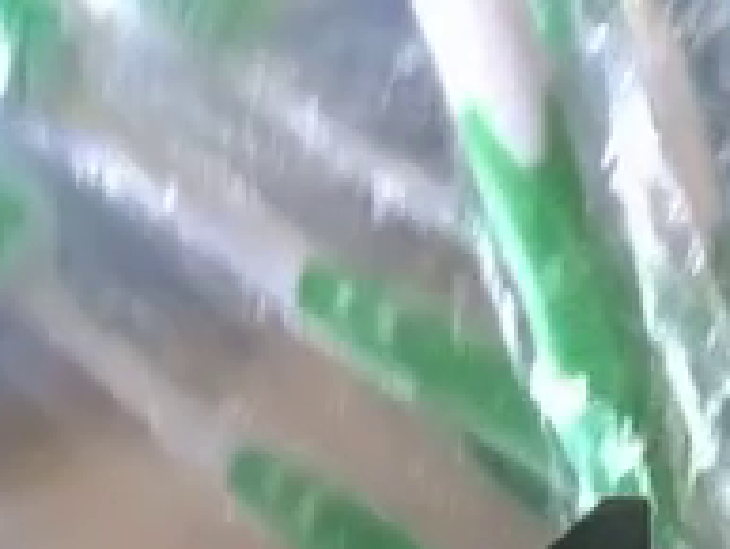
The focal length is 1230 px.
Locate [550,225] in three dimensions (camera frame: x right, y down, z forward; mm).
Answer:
(23, -6, 152)

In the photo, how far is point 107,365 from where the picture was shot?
0.17 metres

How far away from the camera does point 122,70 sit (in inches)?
6.43

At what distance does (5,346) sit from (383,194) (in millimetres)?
52

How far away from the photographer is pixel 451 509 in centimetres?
16.4

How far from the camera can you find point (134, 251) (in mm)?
164

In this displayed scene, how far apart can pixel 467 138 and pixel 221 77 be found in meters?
0.03

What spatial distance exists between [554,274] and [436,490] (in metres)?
0.04

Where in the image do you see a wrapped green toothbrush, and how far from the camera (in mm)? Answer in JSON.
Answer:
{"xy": [523, 244], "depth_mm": 151}

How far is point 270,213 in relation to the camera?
0.528ft

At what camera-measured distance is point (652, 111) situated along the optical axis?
0.550ft

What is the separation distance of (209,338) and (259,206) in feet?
0.06

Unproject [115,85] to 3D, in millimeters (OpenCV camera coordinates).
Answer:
(-29, -23, 162)

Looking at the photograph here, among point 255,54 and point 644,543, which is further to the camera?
point 255,54

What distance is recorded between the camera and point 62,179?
6.37 inches

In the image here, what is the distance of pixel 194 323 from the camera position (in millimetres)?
166

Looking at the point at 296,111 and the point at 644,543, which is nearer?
the point at 644,543
